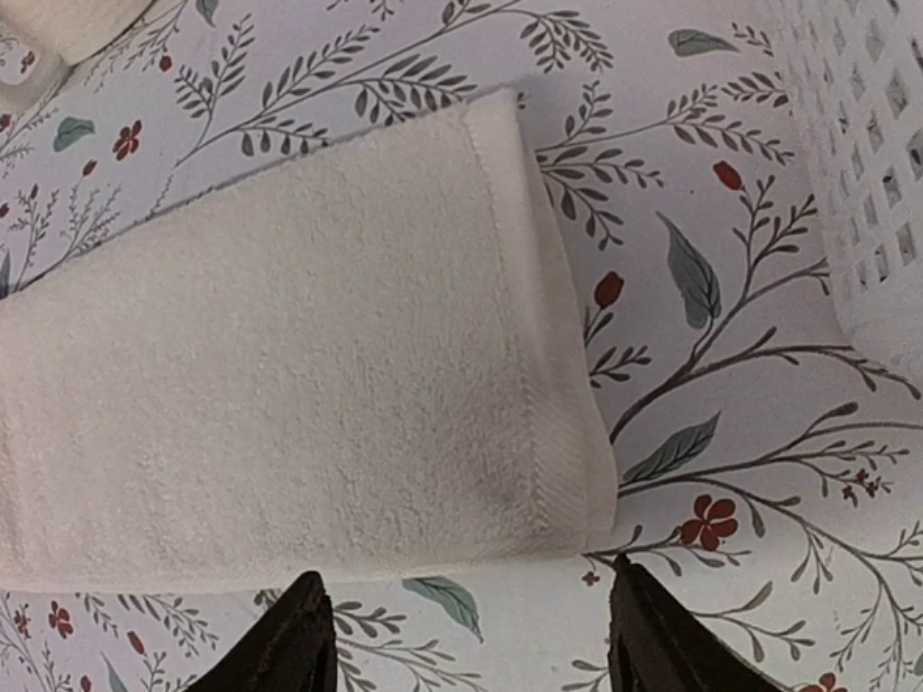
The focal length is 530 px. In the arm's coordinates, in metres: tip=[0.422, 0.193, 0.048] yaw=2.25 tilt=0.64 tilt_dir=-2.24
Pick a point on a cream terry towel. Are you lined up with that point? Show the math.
Cream terry towel: pixel (317, 369)
Where the gripper would land if lowered vertically: (494, 549)
Offset right in the picture ≈ -0.046 m
Offset up in the picture ≈ 0.049 m
Picture right, in the arm's axes = (cos(yaw), sin(yaw)) = (cos(2.25), sin(2.25)) = (-0.628, 0.778)
Picture up, in the arm's axes = (-sin(yaw), cos(yaw)) = (-0.778, -0.628)
Move = offset right × picture right + offset up × picture up = -0.046 × (-0.628, 0.778) + 0.049 × (-0.778, -0.628) = (-0.009, -0.067) m
Goal = tip + move = (0.422, 0.193) + (-0.009, -0.067) = (0.413, 0.126) m
Length of the move = √((-0.009)² + (-0.067)²) = 0.068 m
Lined up (within 0.02 m)? 0.068 ≥ 0.02, so no
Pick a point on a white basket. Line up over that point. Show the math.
White basket: pixel (865, 22)
Where the gripper would land if lowered vertically: (494, 549)
Offset right in the picture ≈ 0.076 m
Offset up in the picture ≈ 0.094 m
Picture right, in the arm's axes = (cos(yaw), sin(yaw)) = (cos(2.25), sin(2.25)) = (-0.628, 0.778)
Picture up, in the arm's axes = (-sin(yaw), cos(yaw)) = (-0.778, -0.628)
Move = offset right × picture right + offset up × picture up = 0.076 × (-0.628, 0.778) + 0.094 × (-0.778, -0.628) = (-0.121, 0.000) m
Goal = tip + move = (0.422, 0.193) + (-0.121, 0.000) = (0.301, 0.193) m
Length of the move = √((-0.121)² + 0.000²) = 0.121 m
Lined up before the move (within 0.02 m)? 0.121 ≥ 0.02, so no
